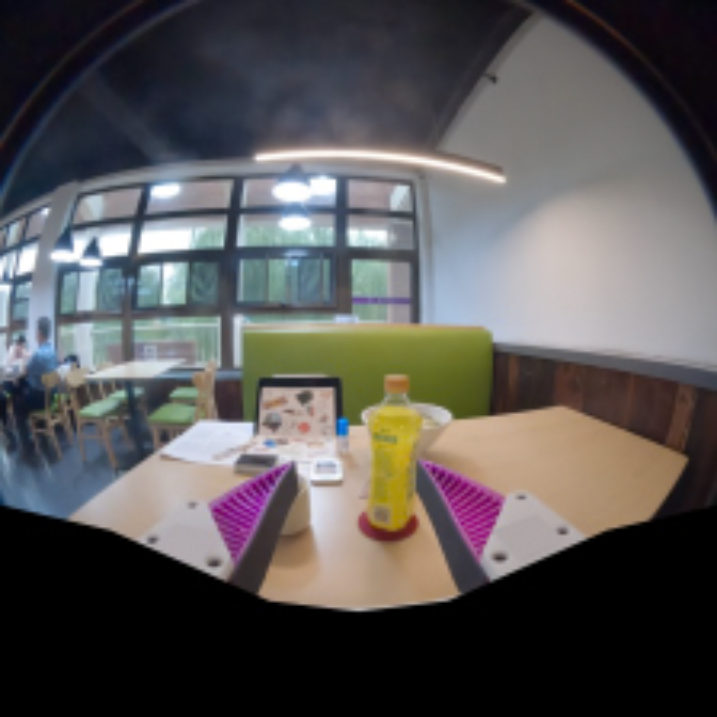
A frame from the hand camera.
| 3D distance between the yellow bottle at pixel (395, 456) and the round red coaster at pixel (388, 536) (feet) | 0.4 |
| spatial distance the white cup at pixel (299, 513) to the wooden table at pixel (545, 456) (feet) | 1.8 |
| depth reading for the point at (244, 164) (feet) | 8.3 |
